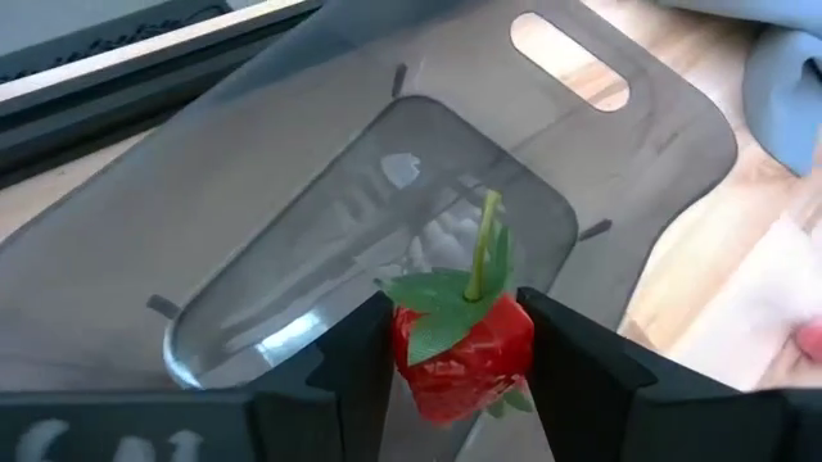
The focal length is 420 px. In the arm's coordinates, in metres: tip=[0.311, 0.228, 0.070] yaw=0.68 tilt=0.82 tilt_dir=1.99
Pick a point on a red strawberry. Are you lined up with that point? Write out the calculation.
Red strawberry: pixel (466, 345)
Where the gripper would land if lowered straight down: (453, 307)
Gap right in the picture ≈ -0.006 m, ignoring height (the point only appears right of the landing spot because of the viewpoint)
Gap up in the picture ≈ -0.013 m
Picture right, in the arm's axes = (cos(yaw), sin(yaw)) = (cos(0.68), sin(0.68)) = (0.778, 0.629)
Picture up, in the arm's axes = (-sin(yaw), cos(yaw)) = (-0.629, 0.778)
Move = gap right * picture right + gap up * picture up = -0.006 * (0.778, 0.629) + (-0.013) * (-0.629, 0.778) = (0.004, -0.014) m
Goal = tip + move = (0.311, 0.228) + (0.004, -0.014) = (0.315, 0.214) m
Length of the move = sqrt(0.004^2 + (-0.014)^2) = 0.015 m
Lined up (within 0.02 m)? 0.015 < 0.02, so yes
